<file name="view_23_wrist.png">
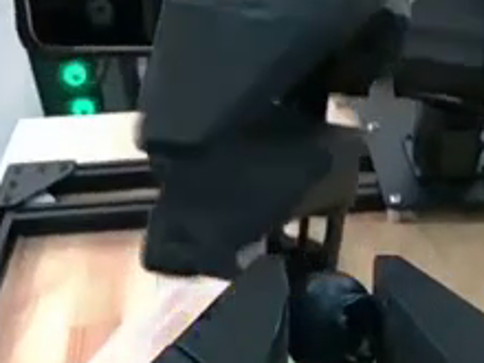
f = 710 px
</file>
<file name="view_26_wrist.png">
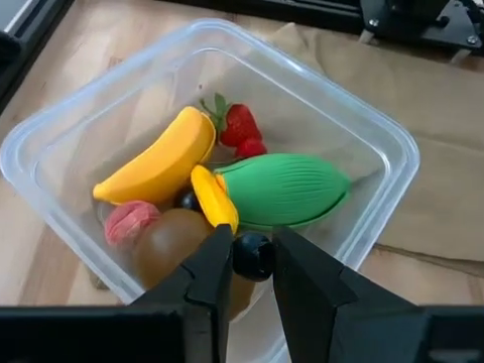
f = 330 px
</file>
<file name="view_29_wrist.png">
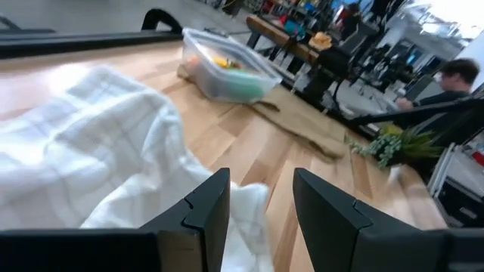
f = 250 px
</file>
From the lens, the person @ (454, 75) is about 1914 millimetres away.
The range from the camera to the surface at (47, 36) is 338 millimetres.
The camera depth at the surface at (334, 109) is 684 millimetres.
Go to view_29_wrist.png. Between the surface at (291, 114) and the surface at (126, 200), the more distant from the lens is the surface at (291, 114).
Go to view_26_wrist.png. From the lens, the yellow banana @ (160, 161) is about 196 millimetres away.
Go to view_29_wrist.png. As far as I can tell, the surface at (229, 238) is 215 millimetres from the camera.
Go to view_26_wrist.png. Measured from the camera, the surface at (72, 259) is 196 millimetres away.
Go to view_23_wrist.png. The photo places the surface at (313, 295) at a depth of 101 millimetres.
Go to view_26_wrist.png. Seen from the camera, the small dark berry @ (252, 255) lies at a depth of 100 millimetres.
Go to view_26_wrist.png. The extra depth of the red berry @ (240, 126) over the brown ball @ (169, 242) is 65 millimetres.
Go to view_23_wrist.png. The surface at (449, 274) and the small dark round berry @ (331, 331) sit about 445 millimetres from each other.
